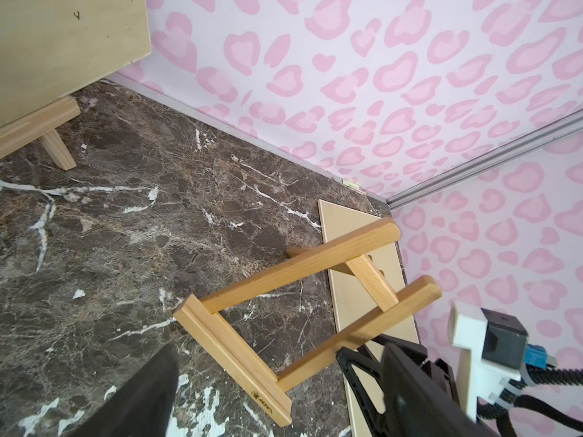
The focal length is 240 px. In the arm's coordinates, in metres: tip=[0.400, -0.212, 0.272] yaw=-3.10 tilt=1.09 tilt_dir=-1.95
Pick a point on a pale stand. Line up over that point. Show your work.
Pale stand: at (12, 139)
Where the gripper would land: (138, 354)
Gap right in the picture ~ -0.149 m
Gap up in the picture ~ 0.152 m
Picture right, in the arm's axes = (cos(yaw), sin(yaw)) = (cos(-3.10), sin(-3.10)) = (-0.999, -0.042)
Picture up, in the arm's axes = (-sin(yaw), cos(yaw)) = (0.042, -0.999)
Move = gap right * picture right + gap up * picture up = -0.149 * (-0.999, -0.042) + 0.152 * (0.042, -0.999) = (0.155, -0.146) m
Goal = tip + move = (0.400, -0.212) + (0.155, -0.146) = (0.555, -0.358) m
Length of the move = sqrt(0.155**2 + (-0.146)**2) = 0.213 m
Lined up already (within 0.02 m)? 0.213 >= 0.02, so no
